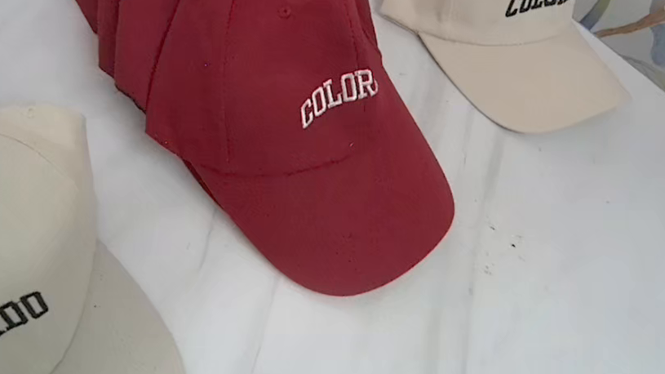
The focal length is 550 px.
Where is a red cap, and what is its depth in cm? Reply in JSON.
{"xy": [276, 107], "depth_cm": 32.3}
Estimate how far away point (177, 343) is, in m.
0.315
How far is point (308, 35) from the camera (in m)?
0.311
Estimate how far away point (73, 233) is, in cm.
27.4
